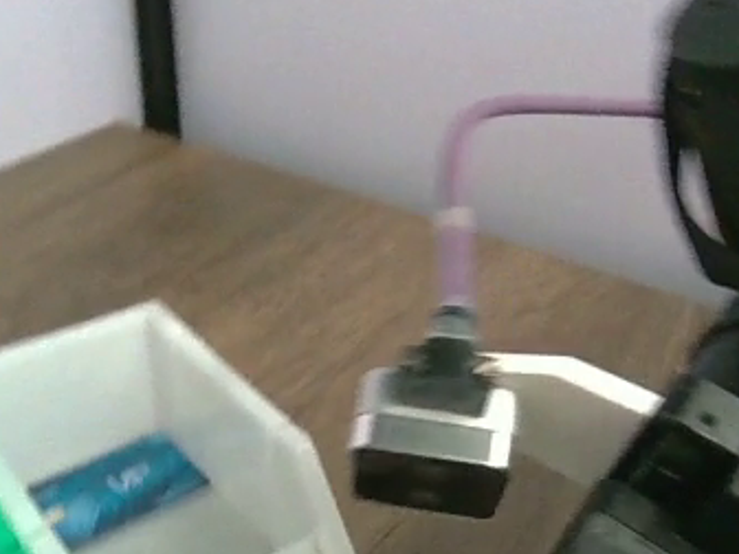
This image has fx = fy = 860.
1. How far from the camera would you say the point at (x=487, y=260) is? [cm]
68.7
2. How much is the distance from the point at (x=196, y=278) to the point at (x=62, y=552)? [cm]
34.4
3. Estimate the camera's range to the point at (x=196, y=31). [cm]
87.5
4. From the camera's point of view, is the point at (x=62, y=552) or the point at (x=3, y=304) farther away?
point at (x=3, y=304)
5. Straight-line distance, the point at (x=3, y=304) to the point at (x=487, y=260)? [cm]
35.6
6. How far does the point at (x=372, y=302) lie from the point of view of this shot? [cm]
62.6
